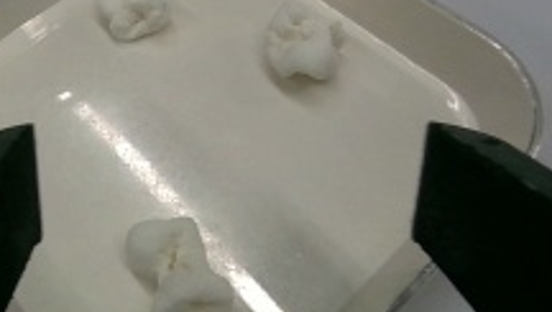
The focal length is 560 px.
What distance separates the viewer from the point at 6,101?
0.161 meters

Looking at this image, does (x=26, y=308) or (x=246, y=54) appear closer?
(x=26, y=308)

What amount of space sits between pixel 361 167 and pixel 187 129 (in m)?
0.049

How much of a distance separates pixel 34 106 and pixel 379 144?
102 mm

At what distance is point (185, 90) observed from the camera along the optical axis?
0.542 feet

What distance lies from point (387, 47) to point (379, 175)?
0.044 m

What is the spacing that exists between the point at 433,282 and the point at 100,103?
103 mm

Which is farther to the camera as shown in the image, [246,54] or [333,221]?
[246,54]

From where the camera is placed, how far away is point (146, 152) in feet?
0.508

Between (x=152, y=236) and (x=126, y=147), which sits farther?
(x=126, y=147)

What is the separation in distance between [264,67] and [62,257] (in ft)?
0.265

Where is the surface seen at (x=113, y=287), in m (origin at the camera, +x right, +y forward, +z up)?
(-0.041, 0.136, -0.033)

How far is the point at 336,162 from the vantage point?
157mm

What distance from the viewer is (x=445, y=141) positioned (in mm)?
94

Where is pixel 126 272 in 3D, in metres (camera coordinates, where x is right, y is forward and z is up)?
(-0.038, 0.138, -0.029)

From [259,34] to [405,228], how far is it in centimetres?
7.4

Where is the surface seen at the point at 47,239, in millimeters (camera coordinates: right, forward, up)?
(-60, 141, -22)

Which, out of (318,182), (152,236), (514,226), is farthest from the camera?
(318,182)

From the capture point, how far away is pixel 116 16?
16.7 centimetres

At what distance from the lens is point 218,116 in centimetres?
16.2

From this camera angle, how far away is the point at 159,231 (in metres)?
0.130

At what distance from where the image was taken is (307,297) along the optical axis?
0.139m

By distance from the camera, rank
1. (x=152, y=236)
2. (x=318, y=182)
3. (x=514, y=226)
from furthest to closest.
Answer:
1. (x=318, y=182)
2. (x=152, y=236)
3. (x=514, y=226)
